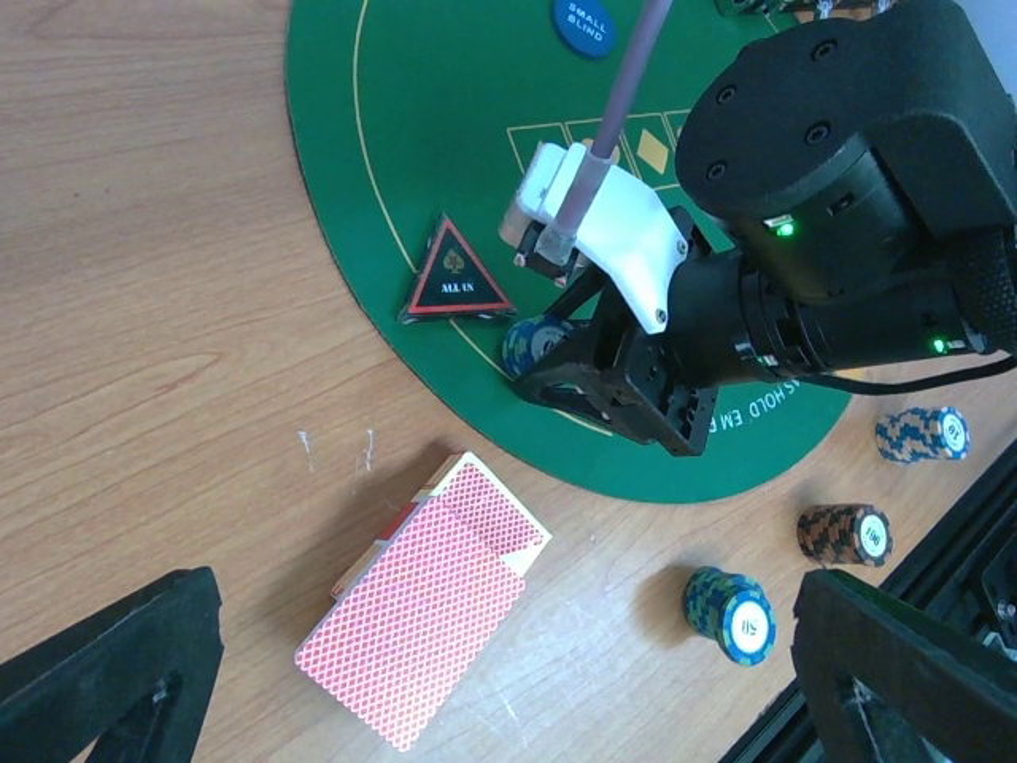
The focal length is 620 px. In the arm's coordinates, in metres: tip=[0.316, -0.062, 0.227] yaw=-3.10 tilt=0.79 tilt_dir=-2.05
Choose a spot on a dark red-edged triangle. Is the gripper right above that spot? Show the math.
Dark red-edged triangle: pixel (453, 285)
Going straight down, the gripper lands at: (297, 555)
Error right in the picture ≈ 0.069 m
Error up in the picture ≈ 0.138 m
Picture right, in the arm's axes = (cos(yaw), sin(yaw)) = (cos(-3.10), sin(-3.10)) = (-0.999, -0.042)
Picture up, in the arm's axes = (-sin(yaw), cos(yaw)) = (0.042, -0.999)
Move = error right × picture right + error up × picture up = 0.069 × (-0.999, -0.042) + 0.138 × (0.042, -0.999) = (-0.063, -0.141) m
Goal = tip + move = (0.316, -0.062) + (-0.063, -0.141) = (0.253, -0.203) m
Distance to move = √((-0.063)² + (-0.141)²) = 0.154 m
Lined up (within 0.02 m)? 0.154 ≥ 0.02, so no
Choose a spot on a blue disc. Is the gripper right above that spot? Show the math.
Blue disc: pixel (583, 24)
Going straight down, the gripper lands at: (297, 555)
Error right in the picture ≈ 0.162 m
Error up in the picture ≈ 0.346 m
Picture right, in the arm's axes = (cos(yaw), sin(yaw)) = (cos(-3.10), sin(-3.10)) = (-0.999, -0.042)
Picture up, in the arm's axes = (-sin(yaw), cos(yaw)) = (0.042, -0.999)
Move = error right × picture right + error up × picture up = 0.162 × (-0.999, -0.042) + 0.346 × (0.042, -0.999) = (-0.147, -0.352) m
Goal = tip + move = (0.316, -0.062) + (-0.147, -0.352) = (0.169, -0.414) m
Distance to move = √((-0.147)² + (-0.352)²) = 0.381 m
Lined up (within 0.02 m)? 0.381 ≥ 0.02, so no
